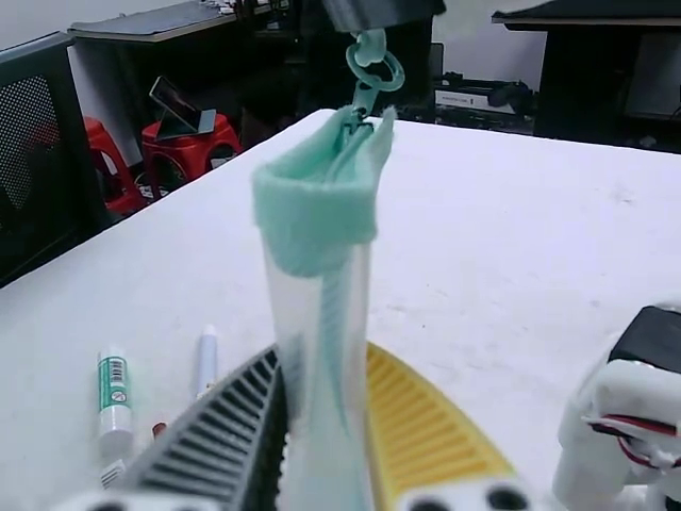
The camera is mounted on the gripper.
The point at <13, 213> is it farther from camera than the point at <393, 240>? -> yes
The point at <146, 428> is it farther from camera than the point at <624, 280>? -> no
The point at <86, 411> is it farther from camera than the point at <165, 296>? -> no
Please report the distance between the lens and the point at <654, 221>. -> It's 44.4 cm away.
